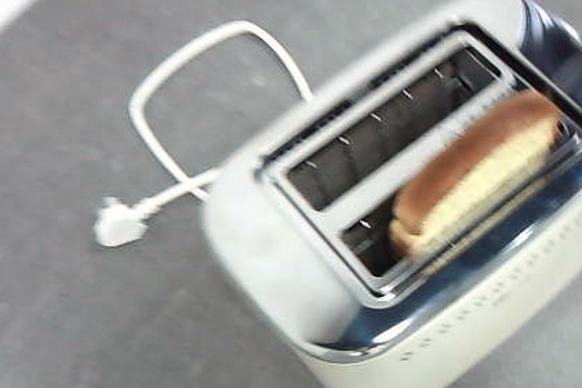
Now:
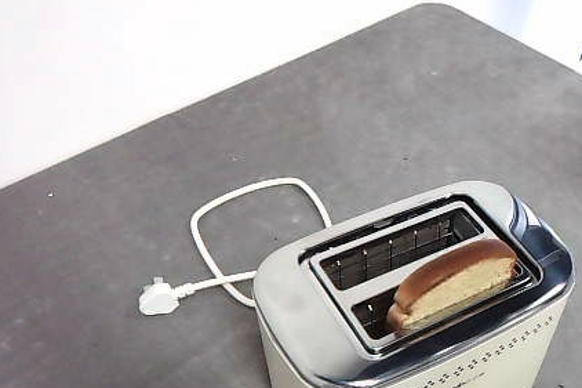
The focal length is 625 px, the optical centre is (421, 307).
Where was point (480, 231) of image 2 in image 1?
[497, 74]
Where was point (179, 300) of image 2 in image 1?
[144, 221]
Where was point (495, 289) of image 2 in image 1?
[533, 166]
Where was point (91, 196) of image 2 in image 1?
[10, 103]
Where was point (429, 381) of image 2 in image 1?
[462, 311]
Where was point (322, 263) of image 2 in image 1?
[288, 172]
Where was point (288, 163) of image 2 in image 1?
[232, 1]
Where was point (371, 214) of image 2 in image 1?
[342, 78]
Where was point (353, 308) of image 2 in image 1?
[342, 235]
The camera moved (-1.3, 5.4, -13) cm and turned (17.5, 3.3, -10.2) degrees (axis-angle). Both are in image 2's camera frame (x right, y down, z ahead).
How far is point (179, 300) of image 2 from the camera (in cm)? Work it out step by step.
In image 1: (144, 221)
Lens distortion: small
With the camera's turn undone = (144, 221) rotated by (-17.5, -3.3, 10.2) degrees = (105, 360)
Shift in x = 105 - 179 = -74 px
Pixels from centre = 105 - 421 = -316 px
Depth = (focal length * move right - pixels from centre * move ahead) / shift = (625 * (-1.3) - (-316) * (-13)) / (-74) = (-812.5 - 4108) / (-74) = -4920.5 / (-74) = 66.5 cm
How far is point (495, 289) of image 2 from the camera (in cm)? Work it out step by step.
In image 1: (533, 166)
Lens distortion: small
With the camera's turn undone = (533, 166) rotated by (-17.5, -3.3, 10.2) degrees = (500, 377)
Shift in y = 377 - 289 = 88 px
Pixels from centre = 377 - 307 = 70 px
Depth = (focal length * move down - pixels from centre * move ahead) / shift = (625 * 5.4 - 70 * (-13)) / 88 = (3375 - (-910)) / 88 = 4285 / 88 = 48.7 cm
